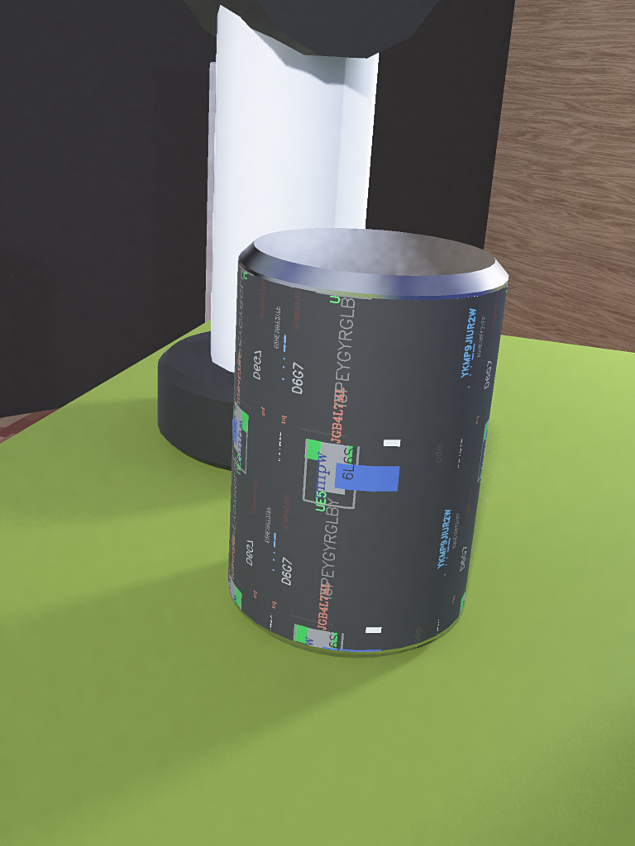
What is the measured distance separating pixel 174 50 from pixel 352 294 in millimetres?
2922

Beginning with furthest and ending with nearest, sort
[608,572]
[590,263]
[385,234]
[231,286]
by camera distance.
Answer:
[590,263] → [231,286] → [608,572] → [385,234]

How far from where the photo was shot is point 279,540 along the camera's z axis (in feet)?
0.830

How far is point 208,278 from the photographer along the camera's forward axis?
8.512 feet

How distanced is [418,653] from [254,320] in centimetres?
10.7

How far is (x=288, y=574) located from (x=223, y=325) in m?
0.156

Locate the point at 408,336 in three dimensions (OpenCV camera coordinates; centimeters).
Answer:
(2.2, -2.1, 22.6)

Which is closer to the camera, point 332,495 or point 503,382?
point 332,495

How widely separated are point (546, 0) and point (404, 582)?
12.284ft

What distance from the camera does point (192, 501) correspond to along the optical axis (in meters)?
0.350

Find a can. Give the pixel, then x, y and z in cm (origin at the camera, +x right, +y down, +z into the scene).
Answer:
[359,434], at (1.1, 0.3, 23.5)

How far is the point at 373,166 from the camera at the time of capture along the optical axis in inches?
137.22

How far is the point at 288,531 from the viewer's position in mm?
251

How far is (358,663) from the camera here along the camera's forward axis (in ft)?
0.857

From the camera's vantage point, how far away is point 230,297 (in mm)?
376

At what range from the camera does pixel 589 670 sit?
10.44 inches

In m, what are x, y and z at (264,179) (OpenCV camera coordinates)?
(-0.020, -0.092, 0.352)

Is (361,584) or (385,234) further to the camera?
(385,234)
